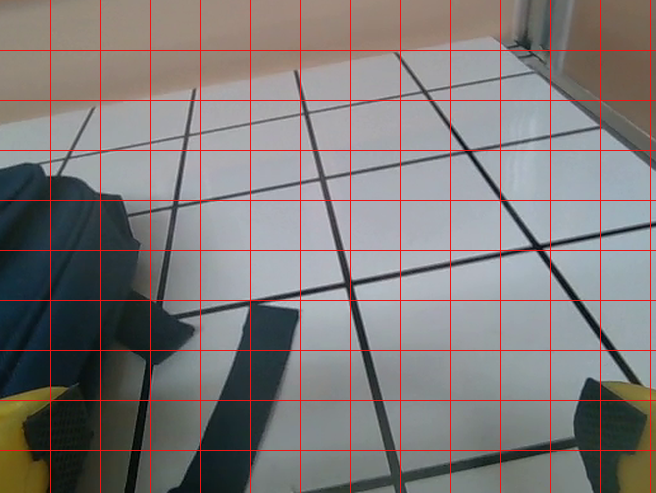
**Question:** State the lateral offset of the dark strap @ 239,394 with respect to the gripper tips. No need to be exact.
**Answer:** Left: 0.04 m

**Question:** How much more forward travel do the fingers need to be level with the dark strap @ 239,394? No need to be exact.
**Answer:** 0.09 m

